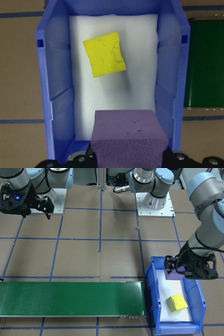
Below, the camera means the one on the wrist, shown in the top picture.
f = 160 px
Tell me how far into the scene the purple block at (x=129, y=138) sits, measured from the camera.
~114 millimeters
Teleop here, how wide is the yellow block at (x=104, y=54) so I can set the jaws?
~51 millimeters
